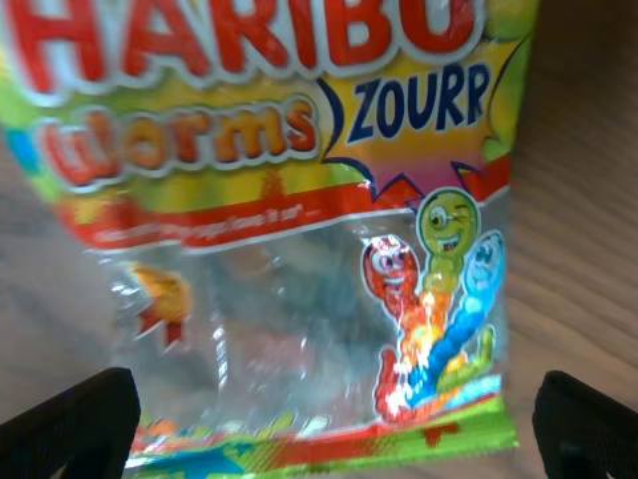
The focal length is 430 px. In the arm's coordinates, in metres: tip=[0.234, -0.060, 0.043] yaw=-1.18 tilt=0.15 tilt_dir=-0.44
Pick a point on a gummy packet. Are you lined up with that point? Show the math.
Gummy packet: at (259, 141)
Going straight down, the gripper lands at: (318, 326)
Gap right in the image ≈ -0.015 m
Gap up in the image ≈ 0.051 m
Image right, in the arm's axes = (cos(yaw), sin(yaw)) = (cos(-1.18), sin(-1.18)) = (0.381, -0.925)
Image up, in the arm's axes = (-sin(yaw), cos(yaw)) = (0.925, 0.381)
Move = gap right × image right + gap up × image up = -0.015 × (0.381, -0.925) + 0.051 × (0.925, 0.381) = (0.041, 0.033) m
New position = tip + move = (0.234, -0.060) + (0.041, 0.033) = (0.275, -0.027) m
Length of the move = √(0.041² + 0.033²) = 0.053 m
Lined up (within 0.02 m)? 0.053 ≥ 0.02, so no
